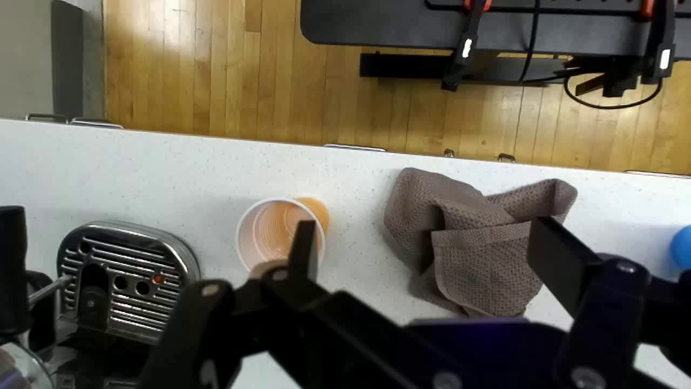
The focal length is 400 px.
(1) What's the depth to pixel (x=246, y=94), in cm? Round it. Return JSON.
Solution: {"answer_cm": 142}
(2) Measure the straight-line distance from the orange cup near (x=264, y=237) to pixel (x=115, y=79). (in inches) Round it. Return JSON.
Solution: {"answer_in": 53}
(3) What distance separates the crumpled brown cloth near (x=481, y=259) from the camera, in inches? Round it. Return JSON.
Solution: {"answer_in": 17}
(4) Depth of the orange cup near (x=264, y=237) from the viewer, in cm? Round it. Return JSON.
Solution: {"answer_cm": 45}
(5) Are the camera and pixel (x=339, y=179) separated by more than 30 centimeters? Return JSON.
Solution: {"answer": true}
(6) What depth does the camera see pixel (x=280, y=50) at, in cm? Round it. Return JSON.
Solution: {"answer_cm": 138}
